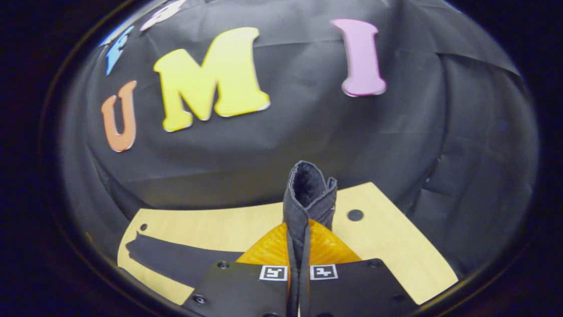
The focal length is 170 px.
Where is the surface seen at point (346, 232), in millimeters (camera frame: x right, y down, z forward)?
(175, 235, 375)

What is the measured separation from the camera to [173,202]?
1.867 feet

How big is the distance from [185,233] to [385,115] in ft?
2.798

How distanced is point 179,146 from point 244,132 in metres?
0.230

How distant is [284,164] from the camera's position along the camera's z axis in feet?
1.620

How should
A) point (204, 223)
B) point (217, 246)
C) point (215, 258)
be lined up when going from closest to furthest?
point (215, 258)
point (217, 246)
point (204, 223)

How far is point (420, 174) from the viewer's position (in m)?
0.537

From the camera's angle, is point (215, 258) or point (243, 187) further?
point (243, 187)

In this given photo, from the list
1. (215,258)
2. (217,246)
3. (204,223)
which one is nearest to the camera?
(215,258)

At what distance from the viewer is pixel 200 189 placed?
52.6 centimetres

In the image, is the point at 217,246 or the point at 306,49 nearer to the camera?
the point at 306,49

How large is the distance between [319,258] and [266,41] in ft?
1.612

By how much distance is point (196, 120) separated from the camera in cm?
40.4

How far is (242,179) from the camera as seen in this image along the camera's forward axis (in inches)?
20.18

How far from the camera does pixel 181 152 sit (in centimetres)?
44.5

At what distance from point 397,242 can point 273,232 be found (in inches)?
15.41

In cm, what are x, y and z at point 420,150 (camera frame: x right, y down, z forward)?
(58.2, -3.5, 49.1)

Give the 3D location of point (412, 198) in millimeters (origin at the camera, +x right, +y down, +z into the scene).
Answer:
(724, 266, 655)

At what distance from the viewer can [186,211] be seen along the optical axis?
56.6 cm

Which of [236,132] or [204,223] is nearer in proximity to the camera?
[236,132]

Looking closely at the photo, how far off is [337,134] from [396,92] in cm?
28.5

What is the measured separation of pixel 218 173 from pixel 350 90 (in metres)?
0.495

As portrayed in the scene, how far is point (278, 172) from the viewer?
0.510 meters
